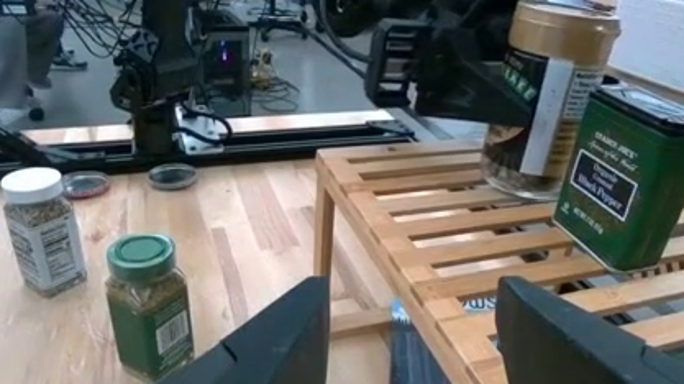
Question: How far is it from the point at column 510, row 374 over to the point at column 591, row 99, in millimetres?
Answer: 220mm

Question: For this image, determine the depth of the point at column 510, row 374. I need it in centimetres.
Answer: 9.5cm

